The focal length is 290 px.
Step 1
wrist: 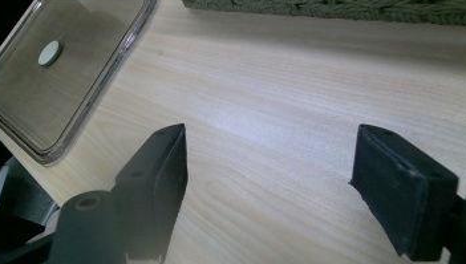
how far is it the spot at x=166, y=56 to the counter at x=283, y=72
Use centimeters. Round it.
11

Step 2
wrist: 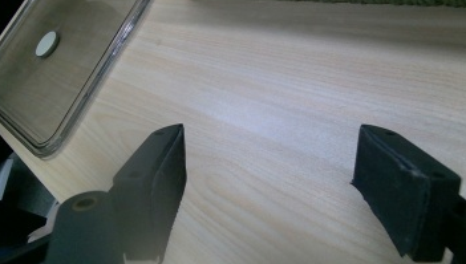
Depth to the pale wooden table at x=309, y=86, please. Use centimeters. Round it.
15

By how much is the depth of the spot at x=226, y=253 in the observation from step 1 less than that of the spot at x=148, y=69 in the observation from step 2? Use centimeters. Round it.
8

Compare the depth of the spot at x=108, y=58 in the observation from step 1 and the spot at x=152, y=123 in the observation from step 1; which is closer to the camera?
spot at x=152, y=123 in the observation from step 1

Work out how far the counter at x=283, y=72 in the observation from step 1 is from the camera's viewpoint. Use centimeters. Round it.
18

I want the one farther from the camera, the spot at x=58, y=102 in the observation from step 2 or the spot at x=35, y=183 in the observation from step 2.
spot at x=35, y=183 in the observation from step 2

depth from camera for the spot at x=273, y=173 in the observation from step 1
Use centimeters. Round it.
16

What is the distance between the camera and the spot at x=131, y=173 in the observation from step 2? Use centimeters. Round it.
7

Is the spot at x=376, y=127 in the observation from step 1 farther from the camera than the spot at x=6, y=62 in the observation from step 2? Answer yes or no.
no

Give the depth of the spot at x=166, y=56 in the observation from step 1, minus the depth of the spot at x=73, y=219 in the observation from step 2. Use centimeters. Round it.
18

